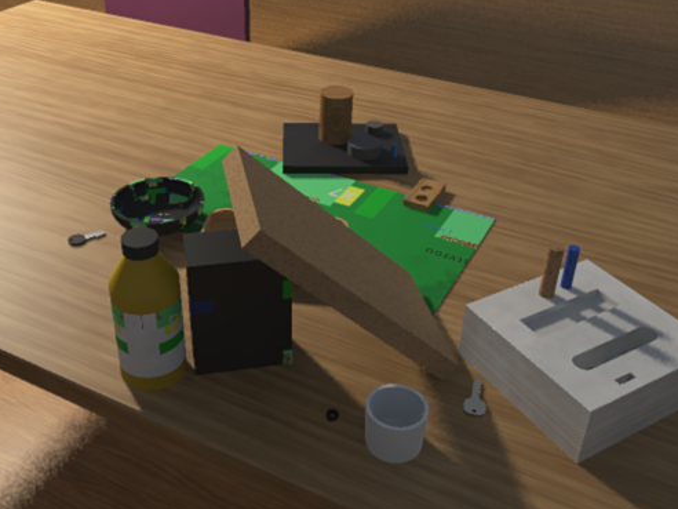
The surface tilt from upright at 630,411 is 0 degrees.
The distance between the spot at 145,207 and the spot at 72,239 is 3.8 inches.
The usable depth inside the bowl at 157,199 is 1.0 inches.
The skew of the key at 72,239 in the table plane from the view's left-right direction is 38 degrees.
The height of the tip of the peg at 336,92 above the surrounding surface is 2.7 inches.
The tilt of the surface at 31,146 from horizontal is 0 degrees.
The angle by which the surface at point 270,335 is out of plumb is 0 degrees.
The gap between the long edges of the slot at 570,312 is 1.1 inches.
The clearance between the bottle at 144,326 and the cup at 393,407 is 6.7 inches.
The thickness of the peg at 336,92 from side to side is 1.8 inches.
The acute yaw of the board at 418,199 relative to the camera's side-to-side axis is 64 degrees.
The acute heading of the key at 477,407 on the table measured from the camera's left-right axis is 75 degrees.
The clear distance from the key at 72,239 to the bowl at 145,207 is 0.7 inches.
